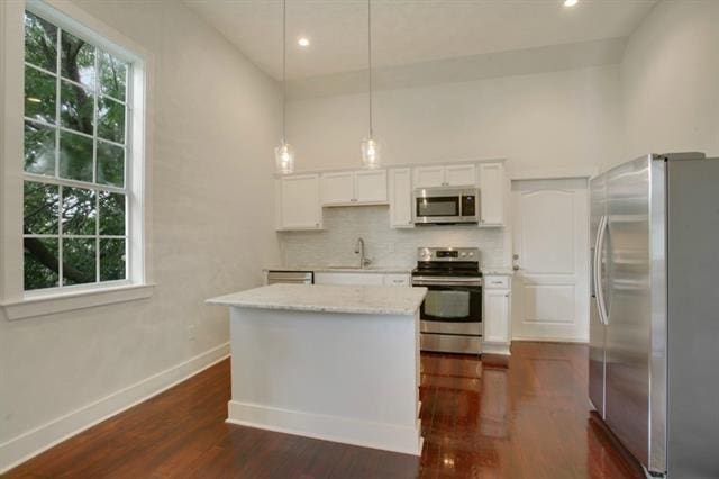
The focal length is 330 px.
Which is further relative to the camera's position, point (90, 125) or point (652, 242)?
point (90, 125)

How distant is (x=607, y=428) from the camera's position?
7.59 feet

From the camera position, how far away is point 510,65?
13.6 ft

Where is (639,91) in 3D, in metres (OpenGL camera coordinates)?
(3.02, 1.59, -3.59)

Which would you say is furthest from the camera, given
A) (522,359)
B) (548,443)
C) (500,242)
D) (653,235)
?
(500,242)

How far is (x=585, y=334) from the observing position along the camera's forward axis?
4188 millimetres

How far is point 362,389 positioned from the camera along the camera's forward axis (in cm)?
220

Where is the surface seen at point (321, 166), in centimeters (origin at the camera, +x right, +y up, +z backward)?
(-57, 109, -500)

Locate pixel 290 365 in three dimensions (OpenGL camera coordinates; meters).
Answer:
(-0.49, -0.89, -2.34)

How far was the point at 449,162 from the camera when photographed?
418cm

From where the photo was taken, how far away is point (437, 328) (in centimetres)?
389

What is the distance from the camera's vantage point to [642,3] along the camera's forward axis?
317cm

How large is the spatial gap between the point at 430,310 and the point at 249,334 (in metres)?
2.22

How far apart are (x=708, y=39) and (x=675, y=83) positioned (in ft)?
1.52

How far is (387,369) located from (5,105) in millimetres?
2756

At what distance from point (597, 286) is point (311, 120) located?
4188 mm

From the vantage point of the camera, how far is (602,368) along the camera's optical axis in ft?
7.73

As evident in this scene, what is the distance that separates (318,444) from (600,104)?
4787 millimetres

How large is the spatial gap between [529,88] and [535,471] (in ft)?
13.8

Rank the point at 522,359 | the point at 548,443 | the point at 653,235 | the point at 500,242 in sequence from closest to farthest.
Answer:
the point at 653,235 → the point at 548,443 → the point at 522,359 → the point at 500,242

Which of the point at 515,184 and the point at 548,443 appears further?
the point at 515,184

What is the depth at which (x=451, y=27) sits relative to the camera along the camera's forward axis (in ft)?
11.5

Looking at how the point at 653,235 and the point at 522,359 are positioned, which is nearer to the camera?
the point at 653,235
